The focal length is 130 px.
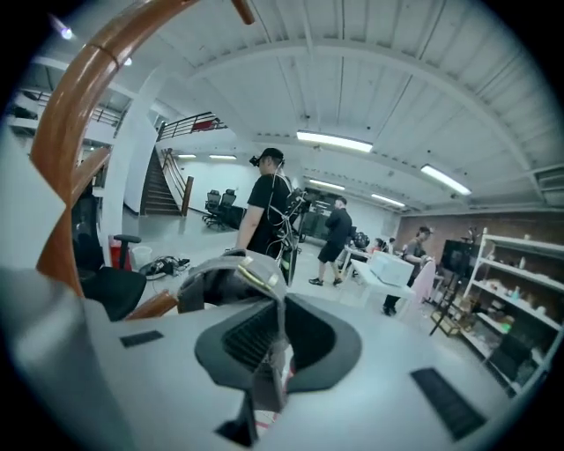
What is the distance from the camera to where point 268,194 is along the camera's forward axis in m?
0.85

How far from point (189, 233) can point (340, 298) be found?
331.3 centimetres

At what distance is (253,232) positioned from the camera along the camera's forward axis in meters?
0.88

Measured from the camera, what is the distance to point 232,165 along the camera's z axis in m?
4.11

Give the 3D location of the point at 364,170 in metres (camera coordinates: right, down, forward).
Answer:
(2.151, -1.492, 3.051)

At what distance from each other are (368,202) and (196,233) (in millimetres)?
5523

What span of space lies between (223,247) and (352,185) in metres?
4.21

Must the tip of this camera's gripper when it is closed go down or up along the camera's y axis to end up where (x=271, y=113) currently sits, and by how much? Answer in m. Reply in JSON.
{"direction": "up", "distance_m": 2.085}

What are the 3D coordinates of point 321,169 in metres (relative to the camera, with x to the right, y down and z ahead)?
(1.214, -1.831, 3.978)

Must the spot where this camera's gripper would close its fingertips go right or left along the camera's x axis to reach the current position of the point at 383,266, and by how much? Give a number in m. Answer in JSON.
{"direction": "right", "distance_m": 1.019}

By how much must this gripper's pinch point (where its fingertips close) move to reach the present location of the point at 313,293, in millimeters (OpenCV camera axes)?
(510, 1082, 1958)

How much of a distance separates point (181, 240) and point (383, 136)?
4.14 meters

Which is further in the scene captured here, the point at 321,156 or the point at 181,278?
the point at 321,156

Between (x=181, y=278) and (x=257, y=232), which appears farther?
(x=181, y=278)

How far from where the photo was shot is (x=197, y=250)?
216.8cm

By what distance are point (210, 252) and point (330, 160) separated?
357.2 centimetres

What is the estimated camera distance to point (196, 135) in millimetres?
3171

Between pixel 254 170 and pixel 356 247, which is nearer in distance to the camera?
pixel 356 247

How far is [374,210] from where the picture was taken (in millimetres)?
4362

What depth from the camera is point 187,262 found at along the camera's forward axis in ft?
5.57

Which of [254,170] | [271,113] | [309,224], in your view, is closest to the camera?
[271,113]

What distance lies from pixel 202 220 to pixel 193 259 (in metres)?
2.27

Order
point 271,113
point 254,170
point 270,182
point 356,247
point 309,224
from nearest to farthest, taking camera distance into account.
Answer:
point 270,182, point 271,113, point 356,247, point 254,170, point 309,224

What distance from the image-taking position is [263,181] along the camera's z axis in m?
0.86

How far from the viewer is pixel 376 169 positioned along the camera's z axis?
272.5cm

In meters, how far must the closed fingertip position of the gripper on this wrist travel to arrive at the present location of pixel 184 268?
2.10

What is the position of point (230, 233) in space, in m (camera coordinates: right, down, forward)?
(-1.437, 0.201, 3.451)
